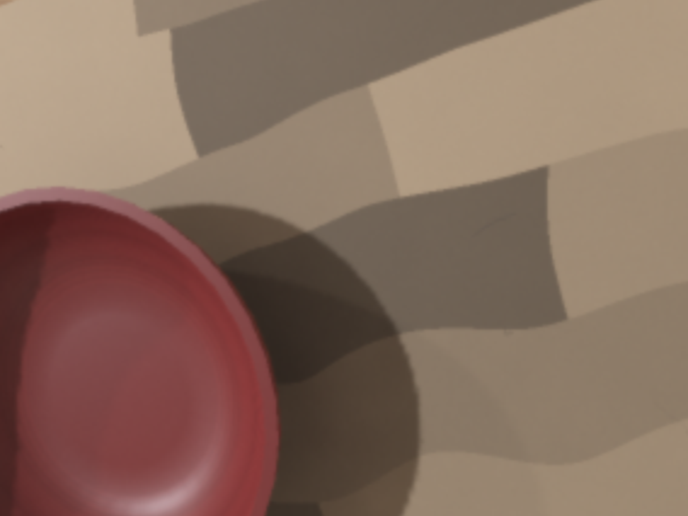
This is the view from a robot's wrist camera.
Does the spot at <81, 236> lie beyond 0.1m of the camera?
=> yes
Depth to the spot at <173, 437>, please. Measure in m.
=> 0.221m
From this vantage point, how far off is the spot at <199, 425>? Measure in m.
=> 0.218m
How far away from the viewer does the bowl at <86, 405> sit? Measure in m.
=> 0.227m
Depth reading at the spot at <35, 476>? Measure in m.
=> 0.230m
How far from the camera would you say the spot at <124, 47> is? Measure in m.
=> 0.219m
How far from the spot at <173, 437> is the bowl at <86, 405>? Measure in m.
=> 0.026m
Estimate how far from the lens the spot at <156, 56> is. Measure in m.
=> 0.217m
